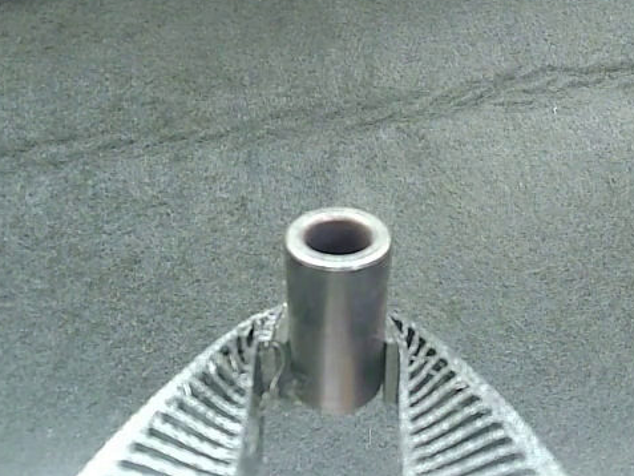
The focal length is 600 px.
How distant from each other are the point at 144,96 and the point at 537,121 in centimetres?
16.5

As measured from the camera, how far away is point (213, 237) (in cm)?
22.4

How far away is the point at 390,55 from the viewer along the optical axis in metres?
0.265

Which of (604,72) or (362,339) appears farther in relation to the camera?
(604,72)

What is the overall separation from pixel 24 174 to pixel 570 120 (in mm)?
221

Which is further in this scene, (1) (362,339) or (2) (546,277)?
(2) (546,277)

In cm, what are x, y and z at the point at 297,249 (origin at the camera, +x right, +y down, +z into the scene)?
(-0.3, 0.2, 10.2)

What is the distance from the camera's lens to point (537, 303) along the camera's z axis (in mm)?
221

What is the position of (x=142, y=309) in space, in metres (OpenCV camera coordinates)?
(-0.059, 0.024, 0.211)

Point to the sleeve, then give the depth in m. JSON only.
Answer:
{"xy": [336, 309], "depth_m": 0.103}

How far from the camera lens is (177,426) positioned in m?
0.095

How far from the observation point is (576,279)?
0.226 meters

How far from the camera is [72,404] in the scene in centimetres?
19.7

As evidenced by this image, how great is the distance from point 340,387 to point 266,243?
0.116 meters

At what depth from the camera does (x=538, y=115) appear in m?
0.258

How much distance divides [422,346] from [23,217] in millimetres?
167

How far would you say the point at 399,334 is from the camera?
11.6cm

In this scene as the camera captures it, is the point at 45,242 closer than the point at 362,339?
No
